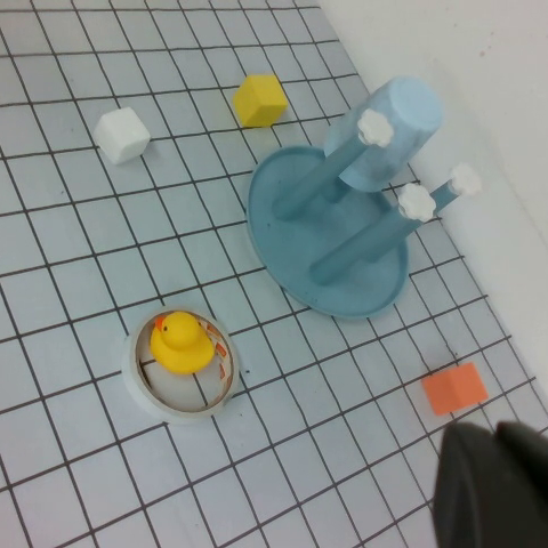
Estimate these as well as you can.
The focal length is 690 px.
- If a detector's box for the orange cube at column 457, row 388 landed squarely on the yellow duck at column 183, row 347, is the box displaced to the left or right of where it belongs?
- left
- If the yellow duck at column 183, row 347 tows the orange cube at column 457, row 388 behind it, which way is the pair heading in the image, right or left?
- left
- Sliding a ruler held flat across the picture from its bottom edge upward, which of the orange cube at column 457, row 388 or the yellow cube at column 260, row 102 does the ruler reach first?
- the orange cube
- Going from the bottom of the image toward the top, which do you get to later: the orange cube at column 457, row 388 or the yellow cube at column 260, row 102?
- the yellow cube
